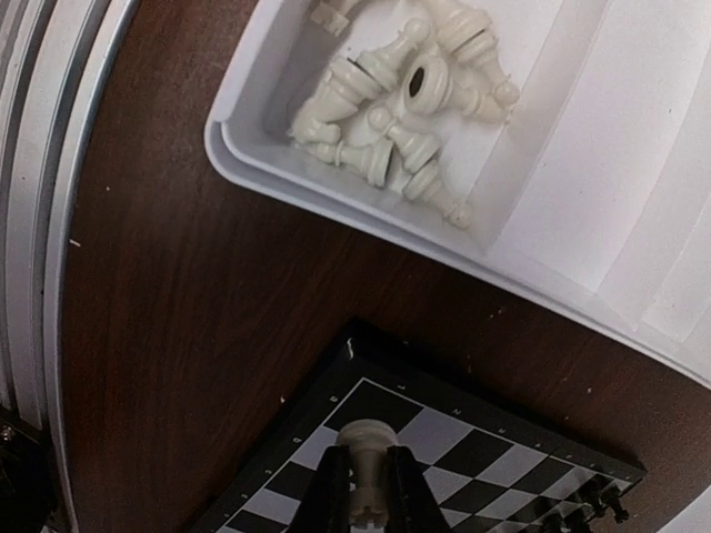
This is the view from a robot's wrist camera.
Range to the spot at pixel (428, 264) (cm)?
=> Around 14.4 cm.
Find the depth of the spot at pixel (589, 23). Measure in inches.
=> I'd say 4.2 in.
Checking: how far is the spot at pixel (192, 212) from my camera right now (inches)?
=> Maybe 5.2 in.
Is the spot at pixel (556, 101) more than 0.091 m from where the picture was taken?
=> Yes
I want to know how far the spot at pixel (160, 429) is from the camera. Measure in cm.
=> I'd estimate 17.6 cm.
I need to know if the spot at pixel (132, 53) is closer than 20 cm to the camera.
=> Yes
